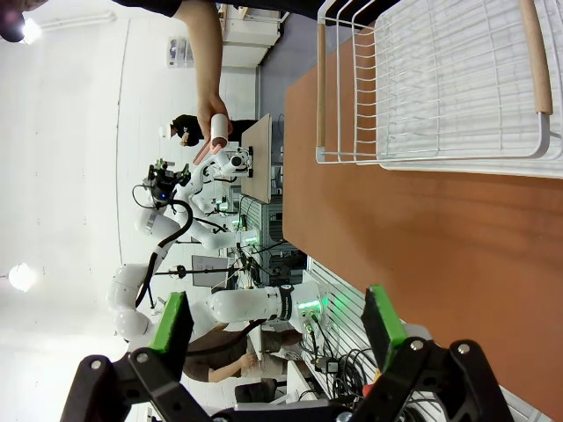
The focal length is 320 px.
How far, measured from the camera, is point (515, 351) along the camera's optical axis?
0.298 metres

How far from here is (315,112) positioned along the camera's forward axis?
924 millimetres

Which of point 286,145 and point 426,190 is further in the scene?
point 286,145

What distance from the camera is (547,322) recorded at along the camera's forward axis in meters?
0.258

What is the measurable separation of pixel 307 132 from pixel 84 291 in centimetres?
324.9

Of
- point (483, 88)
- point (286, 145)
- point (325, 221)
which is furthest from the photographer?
point (286, 145)

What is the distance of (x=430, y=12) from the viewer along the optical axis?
0.408 m

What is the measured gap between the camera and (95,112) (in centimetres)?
291.4

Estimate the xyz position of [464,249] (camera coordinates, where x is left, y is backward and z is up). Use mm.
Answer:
(-260, -403, -46)

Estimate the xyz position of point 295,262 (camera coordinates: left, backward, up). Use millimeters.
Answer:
(-79, -1925, -275)

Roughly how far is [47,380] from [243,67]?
4.104 m

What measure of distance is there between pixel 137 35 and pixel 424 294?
151.06 inches

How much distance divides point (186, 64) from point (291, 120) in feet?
8.839

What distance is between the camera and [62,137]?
2817 mm

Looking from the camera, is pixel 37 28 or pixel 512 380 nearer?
pixel 512 380

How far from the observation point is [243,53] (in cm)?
330.4

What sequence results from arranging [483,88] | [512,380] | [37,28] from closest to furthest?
[512,380], [483,88], [37,28]

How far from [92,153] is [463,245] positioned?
11.467ft

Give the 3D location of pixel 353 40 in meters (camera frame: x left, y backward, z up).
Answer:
(-0.170, -0.668, 0.424)

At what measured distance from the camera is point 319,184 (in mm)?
907

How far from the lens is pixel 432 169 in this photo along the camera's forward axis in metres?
0.453

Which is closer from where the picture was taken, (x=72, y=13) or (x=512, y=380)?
(x=512, y=380)

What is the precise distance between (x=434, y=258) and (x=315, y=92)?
0.653 meters
